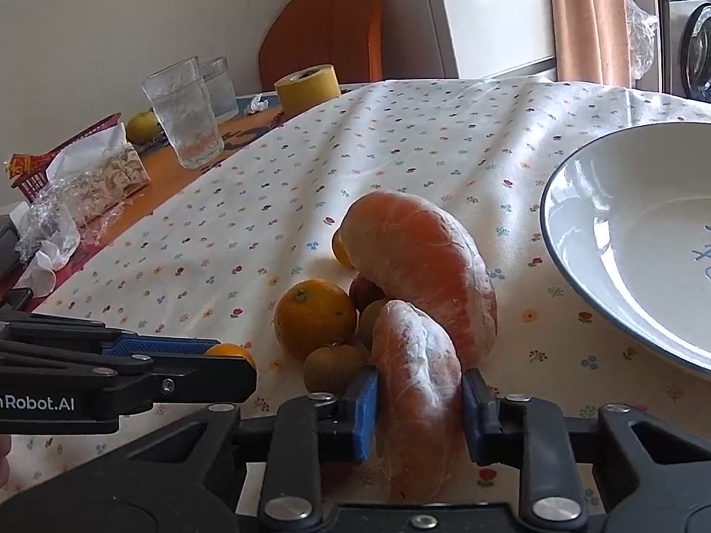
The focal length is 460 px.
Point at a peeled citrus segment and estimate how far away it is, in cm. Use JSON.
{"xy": [408, 245], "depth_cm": 18.6}
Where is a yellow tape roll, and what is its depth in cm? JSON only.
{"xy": [302, 90], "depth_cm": 51.9}
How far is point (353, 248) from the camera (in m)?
0.202
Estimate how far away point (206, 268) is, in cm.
29.4
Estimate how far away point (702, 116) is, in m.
0.339
